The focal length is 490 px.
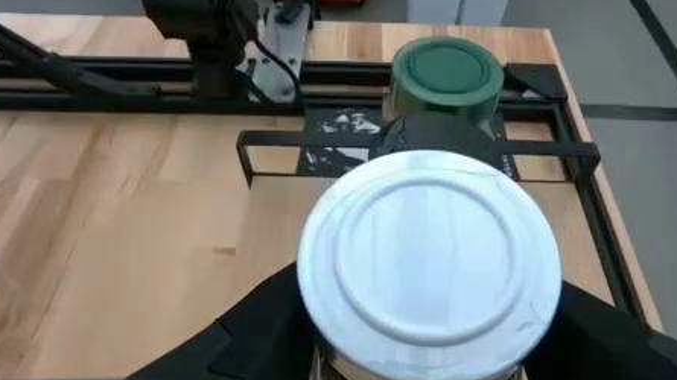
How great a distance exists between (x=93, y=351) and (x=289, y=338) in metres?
0.37

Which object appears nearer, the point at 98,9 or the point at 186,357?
the point at 186,357

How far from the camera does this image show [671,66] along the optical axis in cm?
179.4

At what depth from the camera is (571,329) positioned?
0.08 m

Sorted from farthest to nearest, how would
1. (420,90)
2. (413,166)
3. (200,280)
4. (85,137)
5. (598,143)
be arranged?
1. (598,143)
2. (85,137)
3. (200,280)
4. (420,90)
5. (413,166)

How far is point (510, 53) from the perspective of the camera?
616 mm

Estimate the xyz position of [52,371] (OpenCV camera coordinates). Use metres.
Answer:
(-0.214, 0.137, 0.381)

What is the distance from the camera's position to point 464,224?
0.08 meters

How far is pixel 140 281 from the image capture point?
0.43 meters

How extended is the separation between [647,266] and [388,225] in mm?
1427

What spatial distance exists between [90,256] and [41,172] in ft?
0.41

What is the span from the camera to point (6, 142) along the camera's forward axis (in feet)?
1.77

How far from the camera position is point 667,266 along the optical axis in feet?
4.07

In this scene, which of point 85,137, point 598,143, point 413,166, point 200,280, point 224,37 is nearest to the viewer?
point 413,166

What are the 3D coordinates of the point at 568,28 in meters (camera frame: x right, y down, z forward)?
(0.939, -0.661, 1.956)

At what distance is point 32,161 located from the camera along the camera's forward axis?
0.52 metres

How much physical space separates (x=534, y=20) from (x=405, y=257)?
2.19 meters

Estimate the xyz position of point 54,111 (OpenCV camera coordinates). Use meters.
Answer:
(-0.313, -0.086, 0.567)

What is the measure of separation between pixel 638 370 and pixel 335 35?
0.63 meters

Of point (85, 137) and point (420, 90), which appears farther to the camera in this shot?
point (85, 137)

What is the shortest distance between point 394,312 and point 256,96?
1.624 feet

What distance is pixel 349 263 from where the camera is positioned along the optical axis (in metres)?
0.08

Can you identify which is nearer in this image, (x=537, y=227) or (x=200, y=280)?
(x=537, y=227)
